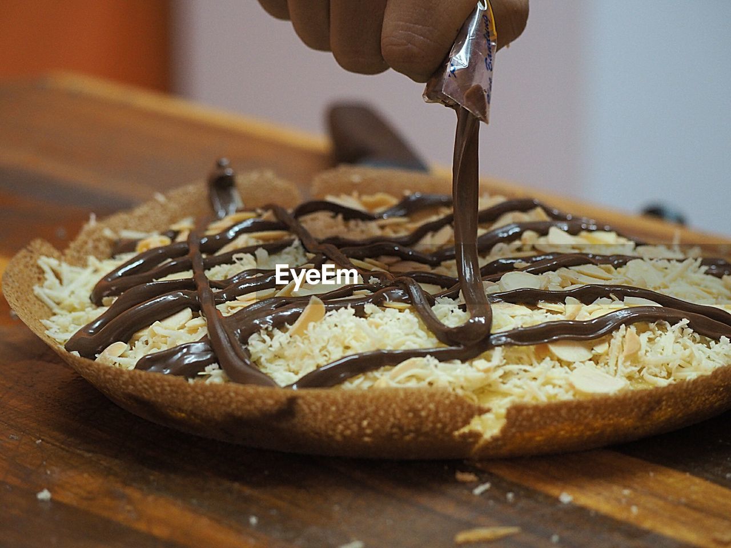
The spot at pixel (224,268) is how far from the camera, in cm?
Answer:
Approximately 46.3 centimetres
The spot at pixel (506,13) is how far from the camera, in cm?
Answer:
Approximately 41.8 centimetres
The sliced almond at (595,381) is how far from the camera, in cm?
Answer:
Approximately 38.7 centimetres
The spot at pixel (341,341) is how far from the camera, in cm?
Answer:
Approximately 39.5 centimetres
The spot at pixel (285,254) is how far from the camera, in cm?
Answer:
Approximately 48.0 centimetres
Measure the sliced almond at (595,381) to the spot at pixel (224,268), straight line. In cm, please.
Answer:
Approximately 15.0 centimetres
